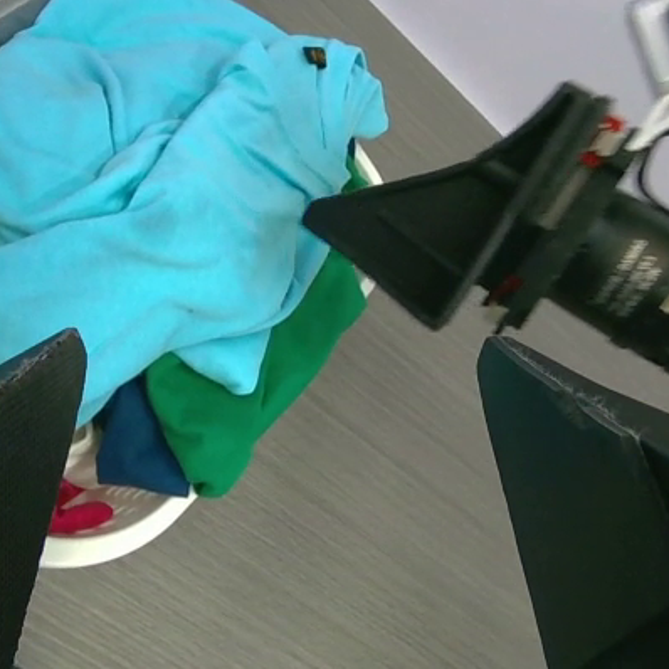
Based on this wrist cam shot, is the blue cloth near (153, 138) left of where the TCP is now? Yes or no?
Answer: Yes.
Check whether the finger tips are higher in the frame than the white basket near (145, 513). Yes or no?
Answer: Yes.
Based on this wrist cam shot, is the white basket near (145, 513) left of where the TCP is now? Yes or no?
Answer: Yes.
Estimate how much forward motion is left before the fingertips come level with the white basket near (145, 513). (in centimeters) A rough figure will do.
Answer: 2 centimeters along the approach axis.
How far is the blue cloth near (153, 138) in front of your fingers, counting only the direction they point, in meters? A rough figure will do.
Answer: About 0.16 meters along the axis.
